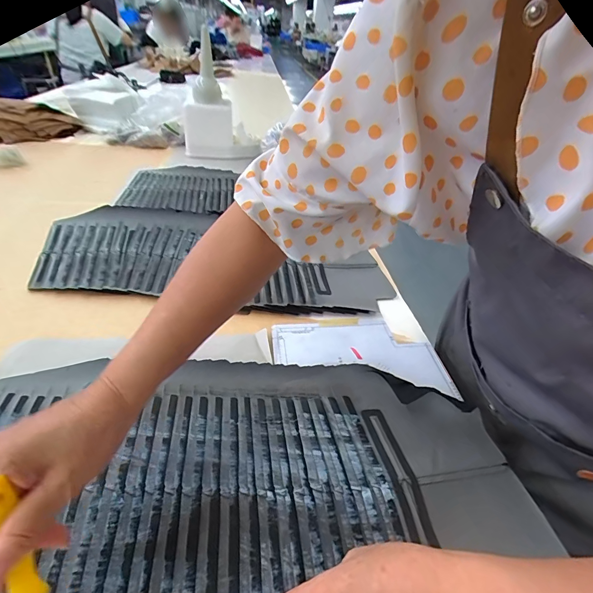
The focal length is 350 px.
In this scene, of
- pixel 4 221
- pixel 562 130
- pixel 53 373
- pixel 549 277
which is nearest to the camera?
pixel 562 130

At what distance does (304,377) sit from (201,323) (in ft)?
0.65

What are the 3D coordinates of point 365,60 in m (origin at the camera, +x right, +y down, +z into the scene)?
(0.047, -0.160, 0.236)

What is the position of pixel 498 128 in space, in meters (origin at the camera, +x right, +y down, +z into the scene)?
(0.124, -0.103, 0.213)

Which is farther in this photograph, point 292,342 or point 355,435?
point 292,342

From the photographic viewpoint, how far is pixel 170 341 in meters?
0.30

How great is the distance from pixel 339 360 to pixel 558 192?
35.9 cm

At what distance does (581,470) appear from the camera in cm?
36.7

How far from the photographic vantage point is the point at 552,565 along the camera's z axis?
0.20 meters

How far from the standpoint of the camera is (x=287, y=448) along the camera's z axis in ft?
1.27

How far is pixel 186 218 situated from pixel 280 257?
480mm

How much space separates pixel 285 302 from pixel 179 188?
0.52m

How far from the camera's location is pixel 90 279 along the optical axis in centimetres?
59.1

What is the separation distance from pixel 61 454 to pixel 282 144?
0.934 ft

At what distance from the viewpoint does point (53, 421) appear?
24.4 cm

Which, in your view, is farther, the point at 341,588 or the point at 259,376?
the point at 259,376

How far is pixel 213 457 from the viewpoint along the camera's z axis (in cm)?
37.2

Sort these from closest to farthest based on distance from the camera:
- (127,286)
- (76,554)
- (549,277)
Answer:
1. (549,277)
2. (76,554)
3. (127,286)

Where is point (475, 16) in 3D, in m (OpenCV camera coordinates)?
(0.098, -0.153, 0.191)

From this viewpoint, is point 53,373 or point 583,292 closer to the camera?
point 583,292

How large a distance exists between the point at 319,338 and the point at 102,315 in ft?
1.11

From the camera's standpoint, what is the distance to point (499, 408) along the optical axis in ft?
1.37

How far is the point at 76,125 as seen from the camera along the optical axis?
1141mm
